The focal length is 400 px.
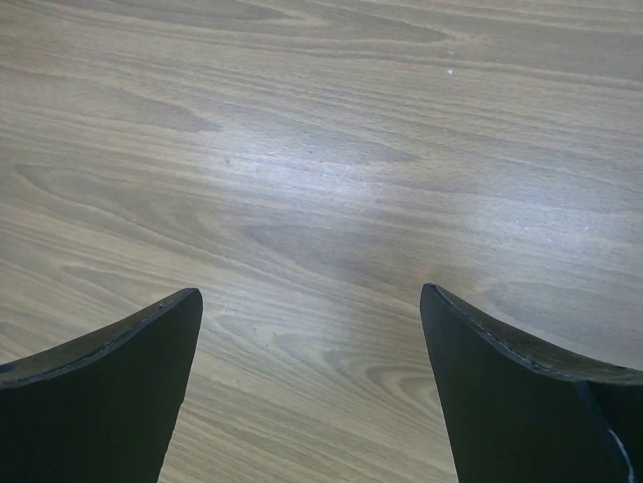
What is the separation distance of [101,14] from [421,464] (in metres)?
0.39

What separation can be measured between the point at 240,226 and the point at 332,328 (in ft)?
0.30

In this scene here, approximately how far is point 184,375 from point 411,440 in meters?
0.17

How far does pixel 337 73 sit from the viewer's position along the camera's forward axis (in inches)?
9.82

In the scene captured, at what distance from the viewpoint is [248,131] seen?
26.8cm

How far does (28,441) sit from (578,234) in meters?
0.24

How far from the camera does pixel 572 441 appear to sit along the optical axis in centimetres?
6.0

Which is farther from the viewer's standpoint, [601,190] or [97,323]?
[97,323]

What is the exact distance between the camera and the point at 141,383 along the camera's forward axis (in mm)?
101

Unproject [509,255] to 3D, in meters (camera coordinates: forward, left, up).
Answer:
(0.225, -0.106, -0.006)

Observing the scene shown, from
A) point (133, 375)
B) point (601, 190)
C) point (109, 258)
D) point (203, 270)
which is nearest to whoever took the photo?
point (133, 375)

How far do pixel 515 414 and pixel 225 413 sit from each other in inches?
9.65

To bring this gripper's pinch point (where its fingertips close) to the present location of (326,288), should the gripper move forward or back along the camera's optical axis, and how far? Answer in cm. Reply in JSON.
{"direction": "forward", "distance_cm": 10.7}

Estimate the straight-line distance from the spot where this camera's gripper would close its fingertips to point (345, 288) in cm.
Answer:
10.6

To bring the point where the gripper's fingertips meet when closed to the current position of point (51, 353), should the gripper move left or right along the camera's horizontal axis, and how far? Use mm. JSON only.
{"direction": "left", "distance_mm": 54}

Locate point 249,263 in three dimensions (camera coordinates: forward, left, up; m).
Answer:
(0.271, 0.050, -0.013)

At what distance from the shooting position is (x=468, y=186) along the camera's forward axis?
230mm

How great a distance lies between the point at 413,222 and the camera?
0.24m

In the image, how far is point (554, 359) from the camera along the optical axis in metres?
0.08

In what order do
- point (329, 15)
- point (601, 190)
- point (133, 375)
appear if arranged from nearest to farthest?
1. point (133, 375)
2. point (601, 190)
3. point (329, 15)

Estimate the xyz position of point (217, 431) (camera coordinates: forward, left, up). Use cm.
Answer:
(28.2, 7.6, -13.4)

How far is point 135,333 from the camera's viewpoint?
0.10 meters

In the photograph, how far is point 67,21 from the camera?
308mm

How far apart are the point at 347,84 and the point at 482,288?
14.9 cm

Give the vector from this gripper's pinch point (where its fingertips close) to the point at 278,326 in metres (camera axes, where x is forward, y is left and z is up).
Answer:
(0.117, 0.025, -0.036)

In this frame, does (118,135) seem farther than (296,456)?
Yes

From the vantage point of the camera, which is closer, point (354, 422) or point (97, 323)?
point (354, 422)
